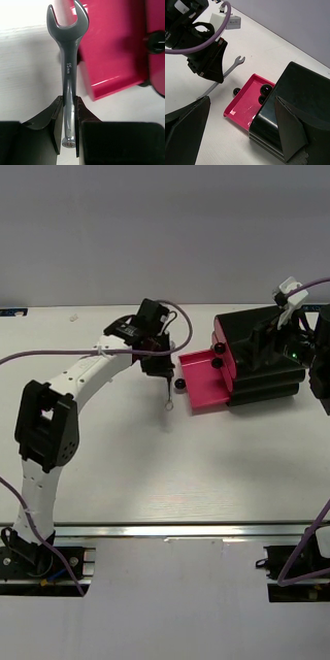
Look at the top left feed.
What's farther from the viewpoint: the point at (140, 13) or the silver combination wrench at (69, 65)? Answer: The point at (140, 13)
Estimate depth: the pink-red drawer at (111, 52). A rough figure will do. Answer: Roughly 0.25 m
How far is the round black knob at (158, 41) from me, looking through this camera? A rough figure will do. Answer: Roughly 0.17 m
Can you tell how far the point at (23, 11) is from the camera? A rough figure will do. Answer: Roughly 0.19 m
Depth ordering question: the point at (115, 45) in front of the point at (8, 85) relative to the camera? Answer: Nope
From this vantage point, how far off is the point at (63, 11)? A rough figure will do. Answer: Roughly 0.21 m
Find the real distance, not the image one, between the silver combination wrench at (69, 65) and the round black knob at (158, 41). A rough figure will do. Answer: Roughly 0.12 m
